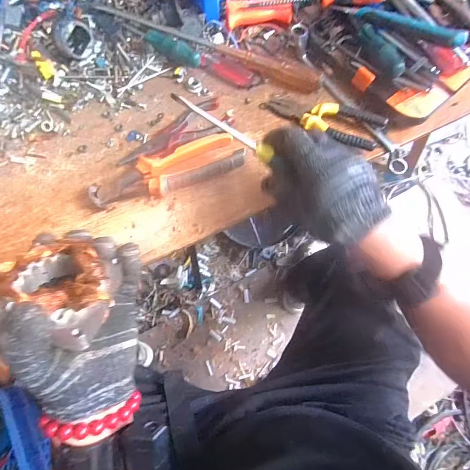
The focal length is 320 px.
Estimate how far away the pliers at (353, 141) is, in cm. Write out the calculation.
Edges: (267, 100), (377, 145)
Actual size parallel to the image plane ≈ 16.2 cm
Size in pixels = √((377 - 267)² + (145 - 100)²) = 119 px
Distance = focal length · actual size / size in pixels = 320 · 16.2 / 119 = 43.6 cm
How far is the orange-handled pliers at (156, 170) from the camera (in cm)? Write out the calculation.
Edges: (88, 196), (244, 149)
Actual size parallel to the image plane ≈ 20.7 cm
Size in pixels = √((244 - 88)² + (196 - 149)²) = 163 px
Distance = focal length · actual size / size in pixels = 320 · 20.7 / 163 = 40.6 cm
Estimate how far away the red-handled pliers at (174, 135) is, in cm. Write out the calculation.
Edges: (118, 165), (216, 98)
Actual size parallel to the image plane ≈ 16.0 cm
Size in pixels = √((216 - 118)² + (165 - 98)²) = 119 px
Distance = focal length · actual size / size in pixels = 320 · 16.0 / 119 = 43.0 cm
